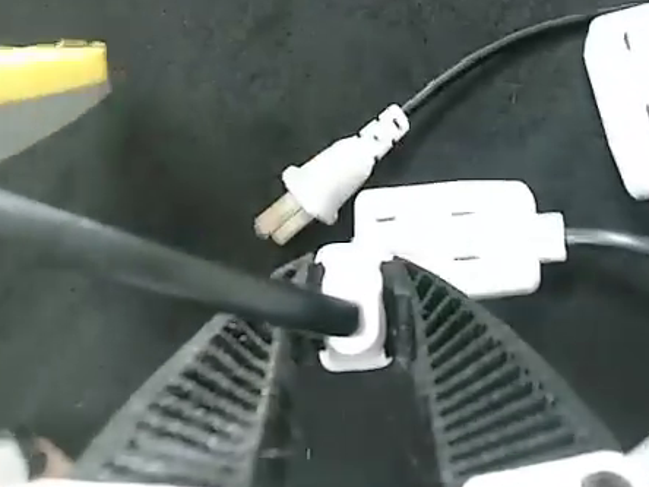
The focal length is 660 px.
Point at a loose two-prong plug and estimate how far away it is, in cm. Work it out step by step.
Position in the image: (328, 176)
Opposite edges: (255, 228), (396, 143)
Span in the image = √((396 - 255)² + (228 - 143)²) = 165 px
Actual span ≈ 4.8 cm
Depth = focal length · actual span / span in the image = 660 · 4.8 / 165 = 19.2 cm
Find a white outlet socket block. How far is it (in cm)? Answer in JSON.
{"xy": [446, 236], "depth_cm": 17.3}
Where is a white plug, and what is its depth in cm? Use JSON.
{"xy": [354, 274], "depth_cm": 12.7}
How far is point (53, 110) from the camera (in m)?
0.152
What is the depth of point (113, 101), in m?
0.227
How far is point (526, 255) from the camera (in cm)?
17.1
